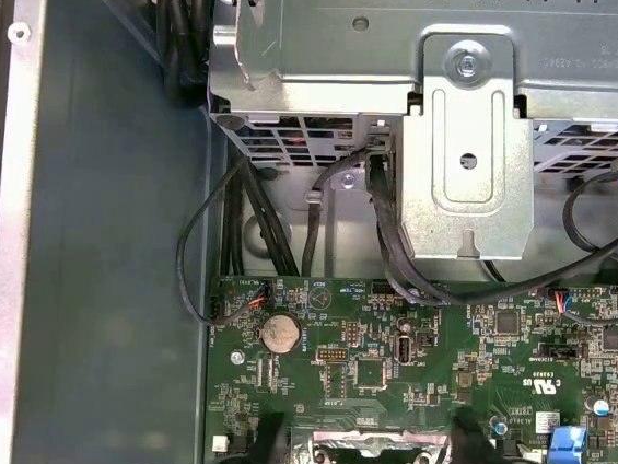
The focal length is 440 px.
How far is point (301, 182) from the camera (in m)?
0.257
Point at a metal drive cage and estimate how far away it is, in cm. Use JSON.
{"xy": [466, 145], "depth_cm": 15.8}
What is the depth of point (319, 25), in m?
0.161
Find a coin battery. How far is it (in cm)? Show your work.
Pixel: (281, 331)
Endpoints: (267, 346), (295, 319)
Span in the image = √((295 - 267)² + (346 - 319)²) = 39 px
True span ≈ 2.1 cm
Depth = focal length · true span / span in the image = 440 · 2.1 / 39 = 23.7 cm
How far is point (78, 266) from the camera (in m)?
0.124
